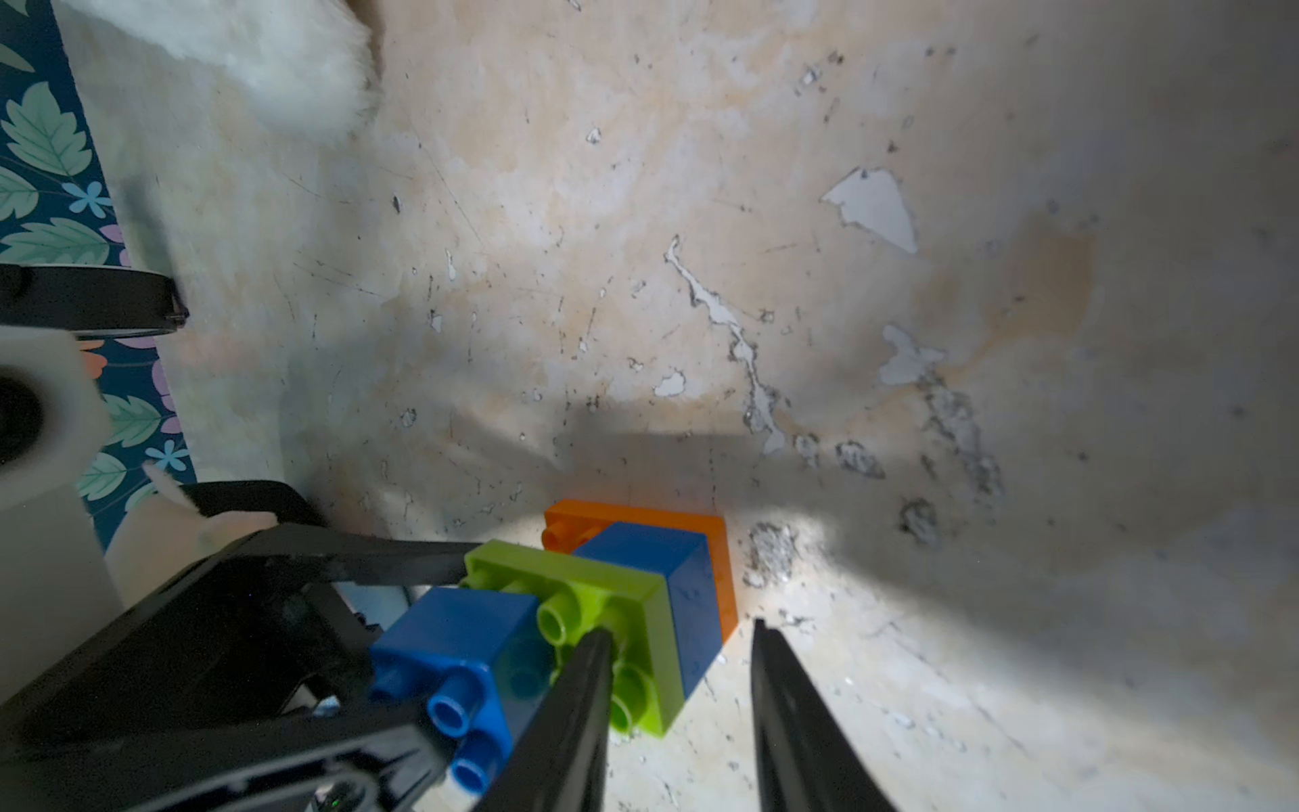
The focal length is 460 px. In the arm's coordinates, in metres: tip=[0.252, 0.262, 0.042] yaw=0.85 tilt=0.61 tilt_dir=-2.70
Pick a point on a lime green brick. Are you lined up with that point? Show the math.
Lime green brick: pixel (593, 593)
Where the gripper would land if it went straight down: (672, 653)
Gap right in the picture ≈ -0.016 m
Gap up in the picture ≈ 0.010 m
Picture right, in the arm's axes = (cos(yaw), sin(yaw)) = (cos(0.85), sin(0.85)) = (0.660, 0.751)
Picture up, in the arm's axes = (-sin(yaw), cos(yaw)) = (-0.751, 0.660)
Move = gap right * picture right + gap up * picture up = -0.016 * (0.660, 0.751) + 0.010 * (-0.751, 0.660) = (-0.018, -0.005) m
Goal = tip + move = (0.252, 0.262) + (-0.018, -0.005) = (0.234, 0.257) m
Length of the move = sqrt((-0.018)^2 + (-0.005)^2) = 0.019 m
Lined up (within 0.02 m)? 0.019 < 0.02, so yes
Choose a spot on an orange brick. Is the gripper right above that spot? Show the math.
Orange brick: pixel (575, 520)
Where the gripper would land if it went straight down: (672, 653)
Gap right in the picture ≈ -0.049 m
Gap up in the picture ≈ 0.005 m
Picture right, in the arm's axes = (cos(yaw), sin(yaw)) = (cos(0.85), sin(0.85)) = (0.660, 0.751)
Picture up, in the arm's axes = (-sin(yaw), cos(yaw)) = (-0.751, 0.660)
Move = gap right * picture right + gap up * picture up = -0.049 * (0.660, 0.751) + 0.005 * (-0.751, 0.660) = (-0.036, -0.033) m
Goal = tip + move = (0.252, 0.262) + (-0.036, -0.033) = (0.216, 0.229) m
Length of the move = sqrt((-0.036)^2 + (-0.033)^2) = 0.049 m
Lined up (within 0.02 m)? 0.049 >= 0.02, so no
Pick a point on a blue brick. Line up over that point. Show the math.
Blue brick: pixel (467, 649)
Where the gripper would land if it went straight down: (672, 653)
Gap right in the picture ≈ -0.033 m
Gap up in the picture ≈ 0.003 m
Picture right, in the arm's axes = (cos(yaw), sin(yaw)) = (cos(0.85), sin(0.85)) = (0.660, 0.751)
Picture up, in the arm's axes = (-sin(yaw), cos(yaw)) = (-0.751, 0.660)
Move = gap right * picture right + gap up * picture up = -0.033 * (0.660, 0.751) + 0.003 * (-0.751, 0.660) = (-0.024, -0.023) m
Goal = tip + move = (0.252, 0.262) + (-0.024, -0.023) = (0.228, 0.239) m
Length of the move = sqrt((-0.024)^2 + (-0.023)^2) = 0.033 m
Lined up before the move (within 0.02 m)? 0.033 >= 0.02, so no
